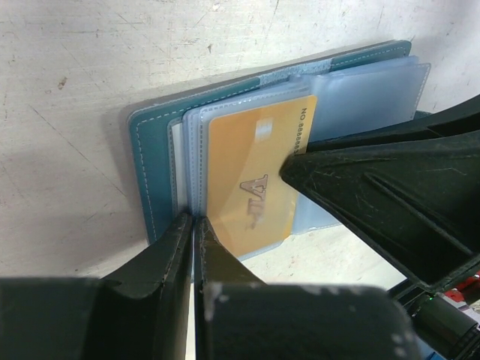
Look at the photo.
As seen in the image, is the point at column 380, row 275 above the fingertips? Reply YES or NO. NO.
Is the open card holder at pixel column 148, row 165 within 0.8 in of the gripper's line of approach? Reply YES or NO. NO
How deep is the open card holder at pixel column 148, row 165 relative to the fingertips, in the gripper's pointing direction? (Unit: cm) Around 0.6 cm to go.
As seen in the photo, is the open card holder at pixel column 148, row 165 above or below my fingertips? The open card holder at pixel column 148, row 165 appears above the fingertips in the photo.
